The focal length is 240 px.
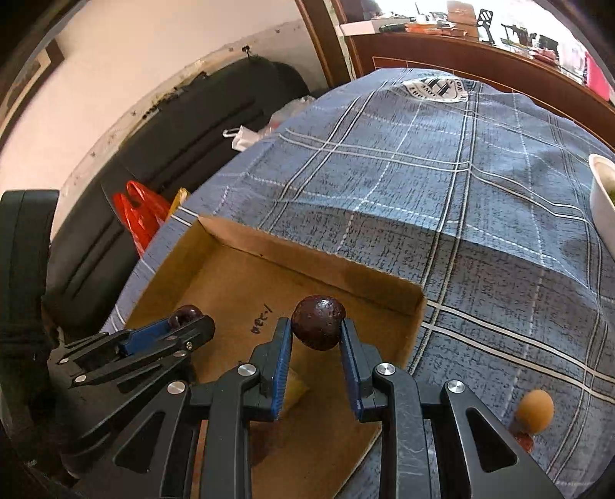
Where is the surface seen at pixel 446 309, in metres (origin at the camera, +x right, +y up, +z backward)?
(0.085, -0.029, -0.133)

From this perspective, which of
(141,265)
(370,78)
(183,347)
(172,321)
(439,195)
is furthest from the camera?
(370,78)

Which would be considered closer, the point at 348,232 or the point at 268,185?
the point at 348,232

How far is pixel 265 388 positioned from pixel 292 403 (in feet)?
0.206

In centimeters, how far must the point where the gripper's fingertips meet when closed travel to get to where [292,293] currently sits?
4.7

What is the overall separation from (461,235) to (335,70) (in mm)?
1302

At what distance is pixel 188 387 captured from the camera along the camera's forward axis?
6.7 cm

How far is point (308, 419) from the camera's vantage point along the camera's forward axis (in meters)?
0.121

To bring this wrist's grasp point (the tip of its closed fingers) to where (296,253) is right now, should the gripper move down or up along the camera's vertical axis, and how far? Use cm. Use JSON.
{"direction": "up", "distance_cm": 4.3}

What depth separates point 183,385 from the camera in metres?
0.066

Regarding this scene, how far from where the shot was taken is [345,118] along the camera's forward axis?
0.879 feet

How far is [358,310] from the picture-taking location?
0.150m

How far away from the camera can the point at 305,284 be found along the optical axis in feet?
0.563

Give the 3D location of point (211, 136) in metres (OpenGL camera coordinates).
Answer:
(-0.429, 0.540, -0.825)

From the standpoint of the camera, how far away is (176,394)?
2.39 inches

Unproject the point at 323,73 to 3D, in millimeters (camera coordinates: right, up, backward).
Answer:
(53, 1054, -996)

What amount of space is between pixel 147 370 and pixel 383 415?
3.80 inches

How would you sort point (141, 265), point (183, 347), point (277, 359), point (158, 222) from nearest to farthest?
point (277, 359)
point (183, 347)
point (141, 265)
point (158, 222)

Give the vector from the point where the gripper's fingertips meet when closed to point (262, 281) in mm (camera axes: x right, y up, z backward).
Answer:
(-41, 23, -54)

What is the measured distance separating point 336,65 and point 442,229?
51.05 inches

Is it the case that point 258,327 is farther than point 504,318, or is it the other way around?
point 258,327

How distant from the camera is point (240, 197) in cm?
24.2

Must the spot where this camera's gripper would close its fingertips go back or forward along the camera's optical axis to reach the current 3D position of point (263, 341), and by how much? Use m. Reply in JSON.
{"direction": "forward", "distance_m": 0.027}

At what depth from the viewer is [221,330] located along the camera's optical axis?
0.559 ft

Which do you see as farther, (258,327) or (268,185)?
(268,185)

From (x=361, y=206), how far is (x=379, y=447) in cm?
17.8

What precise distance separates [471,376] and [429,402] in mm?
73
